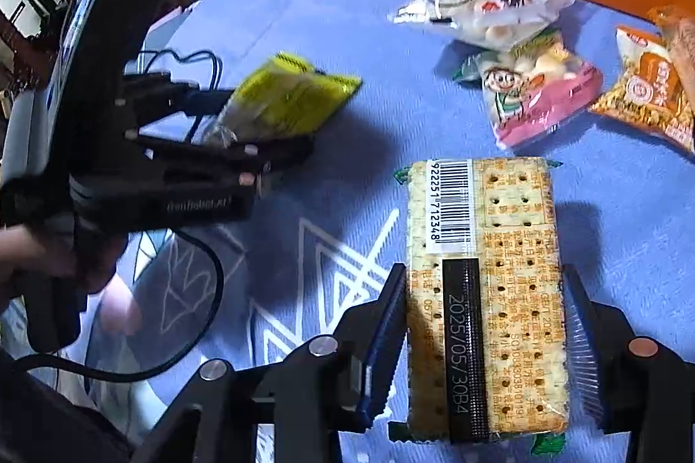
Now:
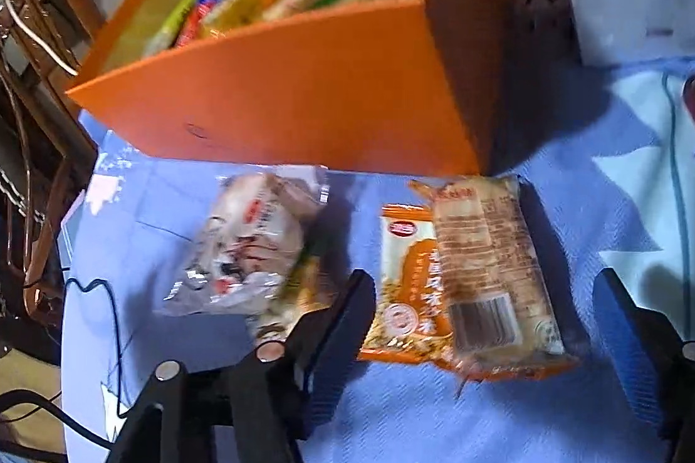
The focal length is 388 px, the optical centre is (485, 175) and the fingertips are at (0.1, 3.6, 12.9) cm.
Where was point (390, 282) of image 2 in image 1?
[634, 64]
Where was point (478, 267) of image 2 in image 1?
out of view
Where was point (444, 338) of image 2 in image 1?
[672, 113]
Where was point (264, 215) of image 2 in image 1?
out of view
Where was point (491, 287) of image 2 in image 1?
out of view
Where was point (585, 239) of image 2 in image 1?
out of view
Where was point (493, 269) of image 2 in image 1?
out of view
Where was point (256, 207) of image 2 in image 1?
out of view
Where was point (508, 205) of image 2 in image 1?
out of view
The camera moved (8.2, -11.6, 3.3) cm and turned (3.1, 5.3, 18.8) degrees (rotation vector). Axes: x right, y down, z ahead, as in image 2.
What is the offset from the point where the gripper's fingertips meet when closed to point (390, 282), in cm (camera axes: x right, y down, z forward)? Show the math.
Match in image 1: (634, 64)
Lens distortion: too large to triangulate
Depth ≈ 16.7 cm
Right of the camera ≈ -4.3 cm
Down from the camera ≈ 4.8 cm
Offset = (right, down, depth) - fingertips = (-4.3, 4.8, 16.7) - (0.1, 3.6, 12.9) = (-4.4, 1.2, 3.8) cm
Between the fingers? no
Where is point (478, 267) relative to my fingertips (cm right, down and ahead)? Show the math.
Match in image 1: out of view, so can't triangulate
Depth ≈ 14.7 cm
Right of the camera = (x - centre x) · depth / focal length = (478 - 485) · 14.7 / 388 = -0.3 cm
Down from the camera = (y - centre y) · depth / focal length = (267 - 175) · 14.7 / 388 = 3.5 cm
Offset = (right, down, depth) - fingertips = (-0.3, 3.5, 14.7) - (0.1, 3.6, 12.9) = (-0.4, -0.1, 1.8) cm
Between the fingers? no
